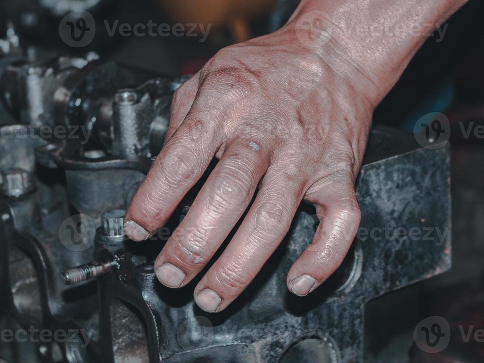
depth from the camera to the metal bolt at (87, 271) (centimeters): 57
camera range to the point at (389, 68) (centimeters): 61
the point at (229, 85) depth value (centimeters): 57
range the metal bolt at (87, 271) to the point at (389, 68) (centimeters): 21
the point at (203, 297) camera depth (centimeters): 55
